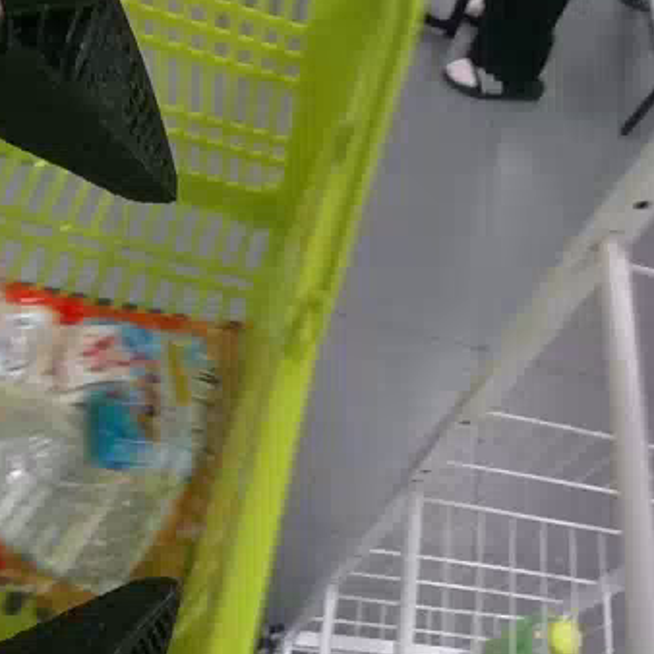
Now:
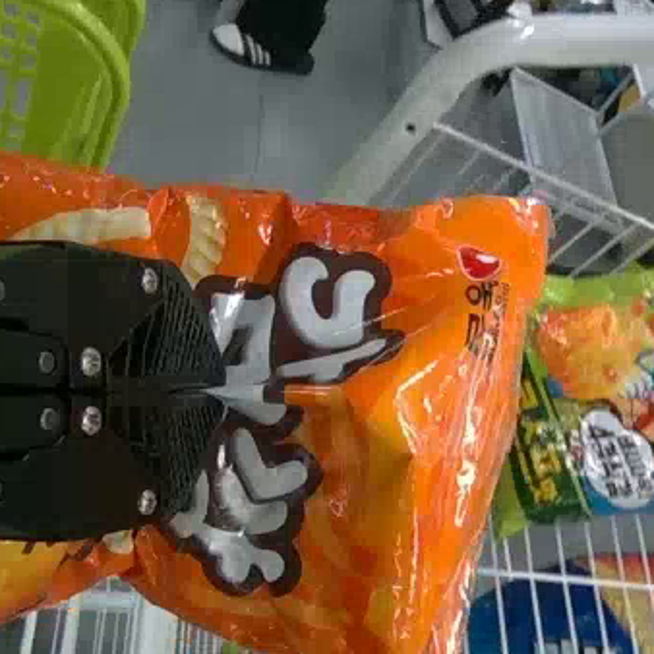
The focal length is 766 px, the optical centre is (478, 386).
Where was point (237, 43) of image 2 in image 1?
[468, 77]
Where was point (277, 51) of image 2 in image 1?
[508, 79]
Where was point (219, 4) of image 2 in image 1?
[451, 42]
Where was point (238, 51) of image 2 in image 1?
[471, 84]
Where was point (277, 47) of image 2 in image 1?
[507, 75]
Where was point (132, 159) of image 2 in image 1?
[373, 199]
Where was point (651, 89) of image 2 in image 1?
out of view
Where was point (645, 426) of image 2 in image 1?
out of view
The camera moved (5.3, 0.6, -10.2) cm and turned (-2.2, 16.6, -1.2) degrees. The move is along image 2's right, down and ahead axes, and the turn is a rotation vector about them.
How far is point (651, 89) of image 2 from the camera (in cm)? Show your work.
In image 1: out of view, so can't triangulate
Depth ≈ 193.2 cm
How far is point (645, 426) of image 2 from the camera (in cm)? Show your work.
In image 1: out of view, so can't triangulate
Depth ≈ 38.3 cm
